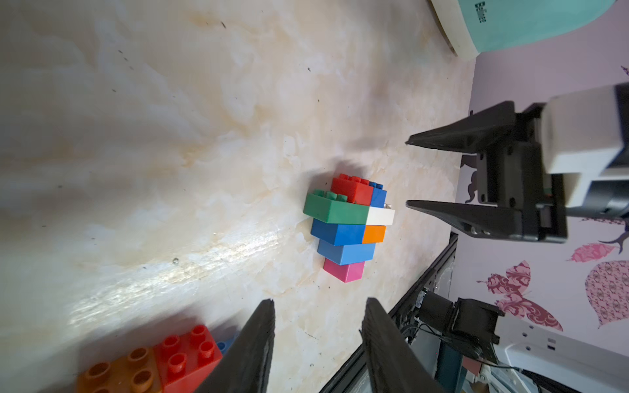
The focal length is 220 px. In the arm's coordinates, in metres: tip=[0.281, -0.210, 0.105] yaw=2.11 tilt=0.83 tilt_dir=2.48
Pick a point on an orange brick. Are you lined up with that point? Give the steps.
Orange brick: pixel (374, 231)
Where the gripper would land if lowered straight down: (226, 245)
Offset right in the picture: about 0.152 m
Offset up in the picture: about -0.025 m (as if seen from straight overhead; perspective puts the point's pixel above the landing spot)
Picture right, in the arm's axes = (cos(yaw), sin(yaw)) = (cos(2.11), sin(2.11)) = (-0.513, 0.858)
Picture up, in the arm's axes = (-sin(yaw), cos(yaw)) = (-0.858, -0.513)
Move = offset right * picture right + offset up * picture up = 0.152 * (-0.513, 0.858) + (-0.025) * (-0.858, -0.513) = (-0.057, 0.143) m
Goal = tip + move = (0.281, -0.210) + (-0.057, 0.143) = (0.224, -0.067) m
Length of the move = sqrt((-0.057)^2 + 0.143^2) = 0.154 m
Lined up (within 0.02 m)? 0.154 >= 0.02, so no
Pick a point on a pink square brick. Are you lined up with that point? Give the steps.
Pink square brick: pixel (348, 273)
Where the gripper would land if lowered straight down: (226, 245)
Offset right in the picture: about 0.111 m
Offset up in the picture: about -0.058 m
Picture right, in the arm's axes = (cos(yaw), sin(yaw)) = (cos(2.11), sin(2.11)) = (-0.513, 0.858)
Picture up, in the arm's axes = (-sin(yaw), cos(yaw)) = (-0.858, -0.513)
Move = offset right * picture right + offset up * picture up = 0.111 * (-0.513, 0.858) + (-0.058) * (-0.858, -0.513) = (-0.007, 0.125) m
Goal = tip + move = (0.281, -0.210) + (-0.007, 0.125) = (0.274, -0.085) m
Length of the move = sqrt((-0.007)^2 + 0.125^2) = 0.125 m
Lined up (within 0.02 m)? 0.125 >= 0.02, so no
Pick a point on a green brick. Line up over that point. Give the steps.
Green brick: pixel (333, 212)
Where the gripper would land if lowered straight down: (226, 245)
Offset right in the picture: about 0.079 m
Offset up in the picture: about 0.012 m
Picture right, in the arm's axes = (cos(yaw), sin(yaw)) = (cos(2.11), sin(2.11)) = (-0.513, 0.858)
Picture up, in the arm's axes = (-sin(yaw), cos(yaw)) = (-0.858, -0.513)
Move = offset right * picture right + offset up * picture up = 0.079 * (-0.513, 0.858) + 0.012 * (-0.858, -0.513) = (-0.051, 0.062) m
Goal = tip + move = (0.281, -0.210) + (-0.051, 0.062) = (0.230, -0.148) m
Length of the move = sqrt((-0.051)^2 + 0.062^2) = 0.080 m
Lined up before moving (within 0.02 m)? 0.080 >= 0.02, so no
